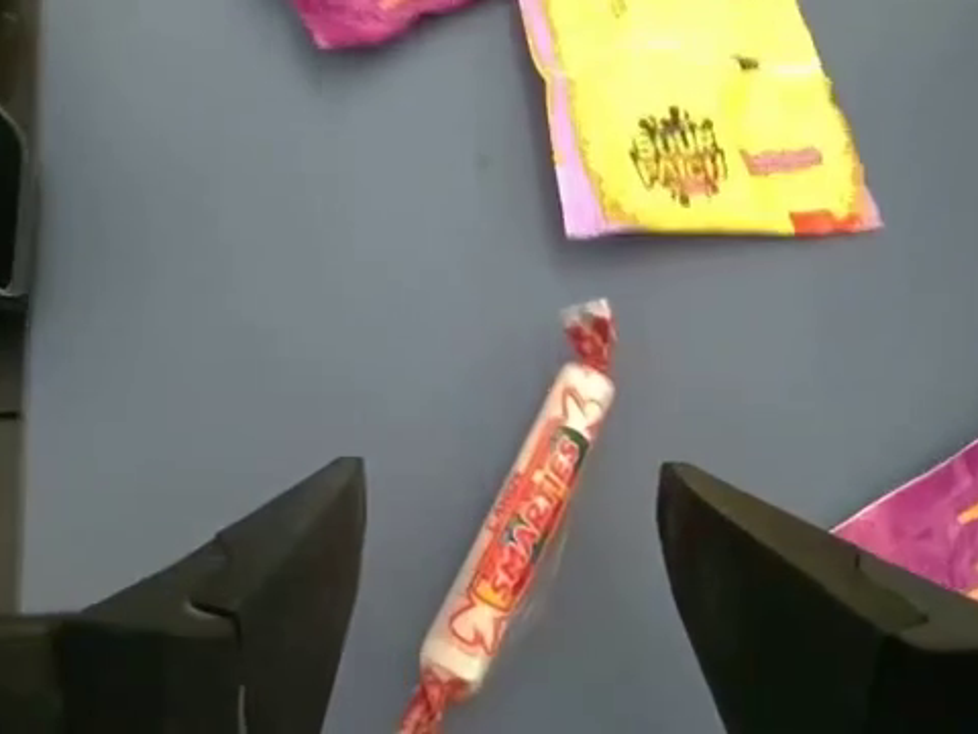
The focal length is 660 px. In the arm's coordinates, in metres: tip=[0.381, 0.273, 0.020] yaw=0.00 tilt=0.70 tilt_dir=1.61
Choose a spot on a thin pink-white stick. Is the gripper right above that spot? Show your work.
Thin pink-white stick: at (528, 522)
Going straight down, the gripper lands at: (516, 495)
Gap right in the picture ~ 0.002 m
Gap up in the picture ~ -0.006 m
Picture right, in the arm's axes = (cos(yaw), sin(yaw)) = (cos(0.00), sin(0.00)) = (1.000, 0.000)
Picture up, in the arm's axes = (-sin(yaw), cos(yaw)) = (0.000, 1.000)
Move = gap right * picture right + gap up * picture up = 0.002 * (1.000, 0.000) + (-0.006) * (0.000, 1.000) = (0.002, -0.006) m
New position = tip + move = (0.381, 0.273) + (0.002, -0.006) = (0.383, 0.267) m
Distance to move = sqrt(0.002**2 + (-0.006)**2) = 0.006 m
Lined up (within 0.02 m)? 0.006 < 0.02, so yes
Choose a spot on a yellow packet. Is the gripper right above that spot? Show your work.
Yellow packet: at (691, 113)
Going straight down, the gripper lands at: (516, 495)
Gap right in the picture ~ 0.045 m
Gap up in the picture ~ 0.091 m
Picture right, in the arm's axes = (cos(yaw), sin(yaw)) = (cos(0.00), sin(0.00)) = (1.000, 0.000)
Picture up, in the arm's axes = (-sin(yaw), cos(yaw)) = (0.000, 1.000)
Move = gap right * picture right + gap up * picture up = 0.045 * (1.000, 0.000) + 0.091 * (0.000, 1.000) = (0.045, 0.091) m
New position = tip + move = (0.381, 0.273) + (0.045, 0.091) = (0.426, 0.364) m
Distance to move = sqrt(0.045**2 + 0.091**2) = 0.102 m
Lined up (within 0.02 m)? 0.102 >= 0.02, so no
